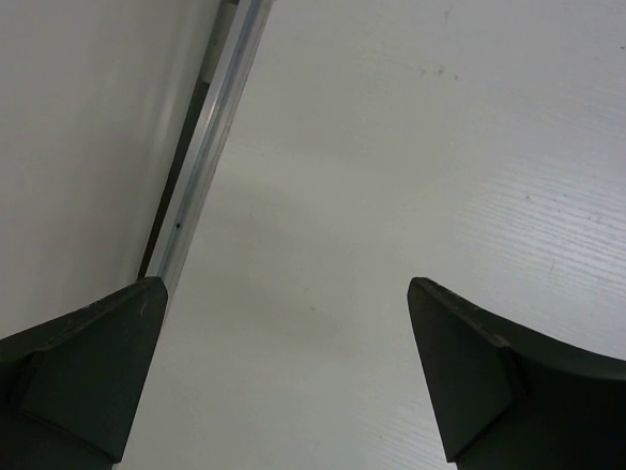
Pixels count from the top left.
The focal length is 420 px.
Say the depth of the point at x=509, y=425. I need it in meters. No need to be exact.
0.08 meters

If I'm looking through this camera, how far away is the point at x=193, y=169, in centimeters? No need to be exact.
32 centimeters

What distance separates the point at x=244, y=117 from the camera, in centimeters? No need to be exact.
29 centimeters

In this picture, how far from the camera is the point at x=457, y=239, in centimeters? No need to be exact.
27 centimeters

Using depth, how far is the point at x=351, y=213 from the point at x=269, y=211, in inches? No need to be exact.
2 inches

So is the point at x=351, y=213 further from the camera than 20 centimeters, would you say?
yes

